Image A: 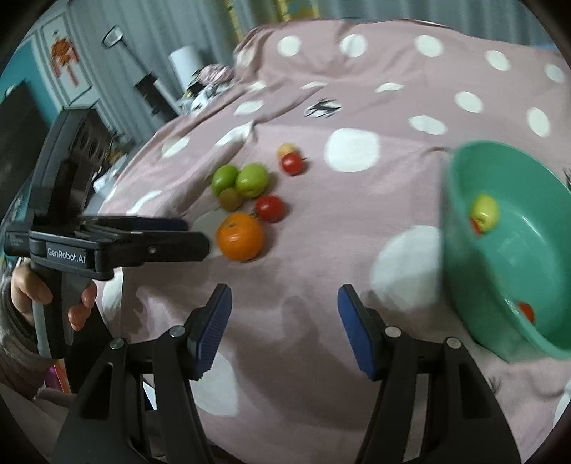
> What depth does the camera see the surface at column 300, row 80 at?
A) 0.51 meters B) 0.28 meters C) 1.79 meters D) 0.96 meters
A
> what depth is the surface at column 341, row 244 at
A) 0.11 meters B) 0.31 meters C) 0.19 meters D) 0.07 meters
C
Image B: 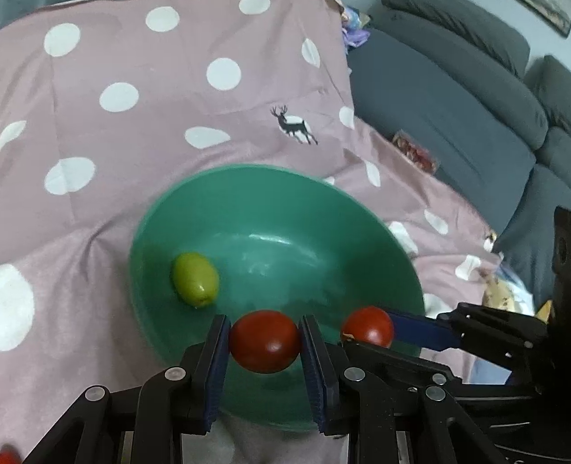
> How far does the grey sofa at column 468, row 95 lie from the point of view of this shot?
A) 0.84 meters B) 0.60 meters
B
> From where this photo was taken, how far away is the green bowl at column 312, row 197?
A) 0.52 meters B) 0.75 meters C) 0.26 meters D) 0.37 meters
C
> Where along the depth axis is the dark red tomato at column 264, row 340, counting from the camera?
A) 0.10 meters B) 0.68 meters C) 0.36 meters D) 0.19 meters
A
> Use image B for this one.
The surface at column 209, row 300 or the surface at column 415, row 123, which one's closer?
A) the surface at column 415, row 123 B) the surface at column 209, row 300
B
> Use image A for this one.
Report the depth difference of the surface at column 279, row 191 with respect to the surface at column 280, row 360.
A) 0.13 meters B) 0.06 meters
A
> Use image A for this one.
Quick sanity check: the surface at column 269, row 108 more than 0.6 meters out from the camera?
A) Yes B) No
B
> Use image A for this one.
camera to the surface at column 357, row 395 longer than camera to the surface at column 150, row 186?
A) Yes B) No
B
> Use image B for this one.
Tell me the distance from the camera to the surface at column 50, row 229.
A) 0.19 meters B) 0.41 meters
A
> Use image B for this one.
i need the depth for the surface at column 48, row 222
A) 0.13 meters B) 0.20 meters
B
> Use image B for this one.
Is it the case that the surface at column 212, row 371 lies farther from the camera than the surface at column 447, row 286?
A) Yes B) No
B
